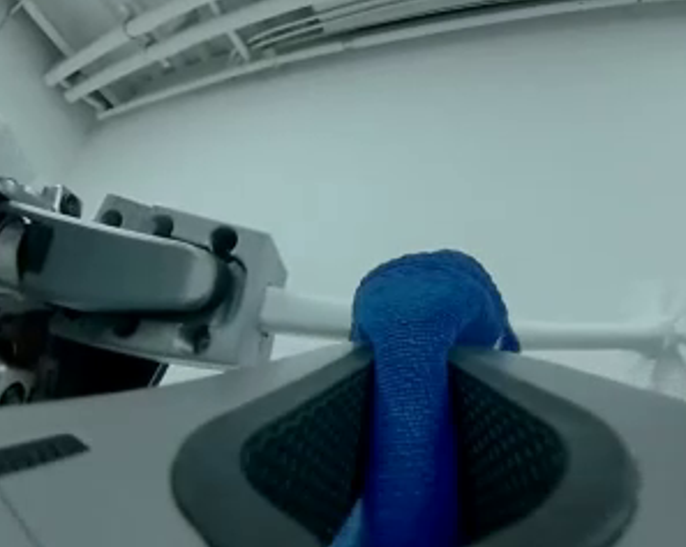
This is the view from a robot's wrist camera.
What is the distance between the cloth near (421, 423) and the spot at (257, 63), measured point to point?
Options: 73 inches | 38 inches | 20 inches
73 inches
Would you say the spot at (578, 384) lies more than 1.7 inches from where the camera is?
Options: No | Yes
Yes
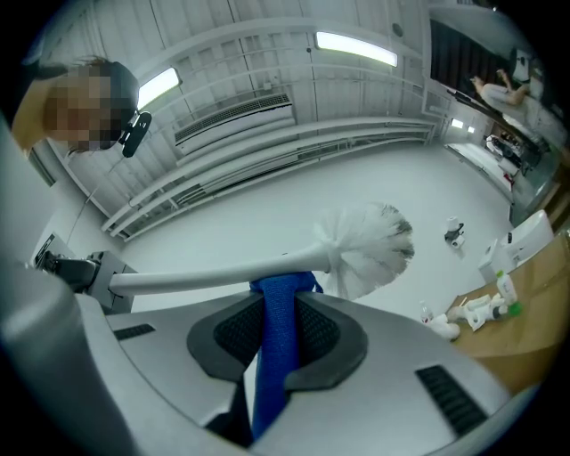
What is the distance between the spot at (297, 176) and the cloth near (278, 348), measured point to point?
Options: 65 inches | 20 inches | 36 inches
65 inches
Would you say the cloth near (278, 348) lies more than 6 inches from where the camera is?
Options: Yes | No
No
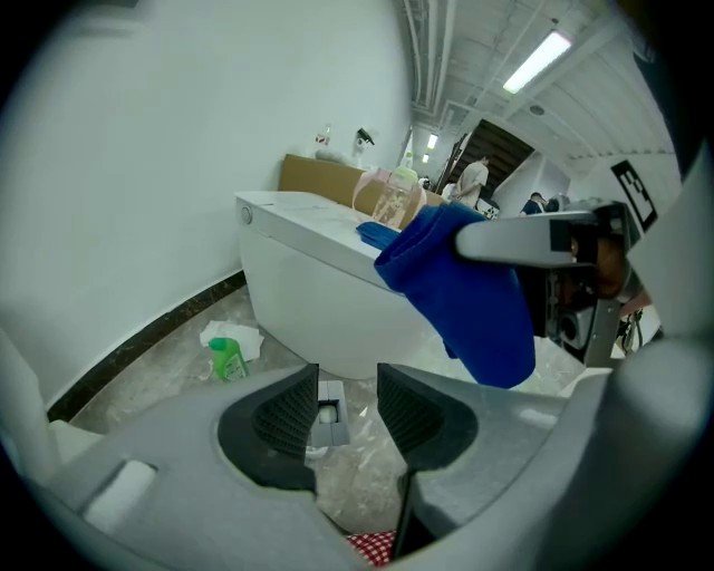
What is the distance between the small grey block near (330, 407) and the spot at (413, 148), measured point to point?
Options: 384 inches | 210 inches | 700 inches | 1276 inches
210 inches
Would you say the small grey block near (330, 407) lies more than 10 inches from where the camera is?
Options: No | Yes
No
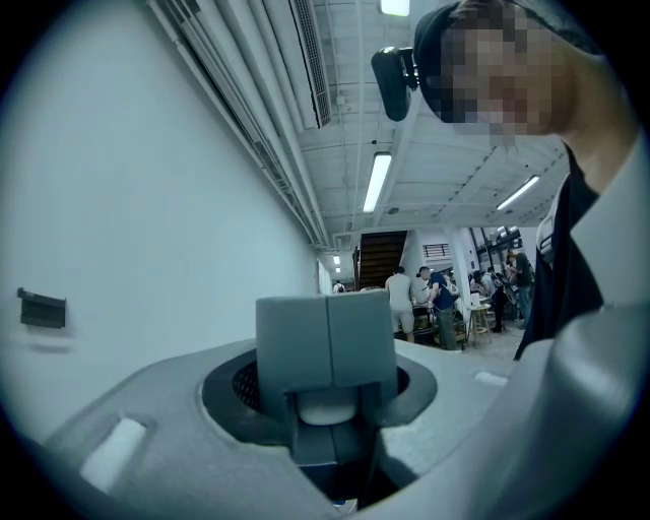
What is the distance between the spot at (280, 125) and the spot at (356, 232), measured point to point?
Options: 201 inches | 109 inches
109 inches
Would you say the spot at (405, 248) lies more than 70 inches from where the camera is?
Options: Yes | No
Yes
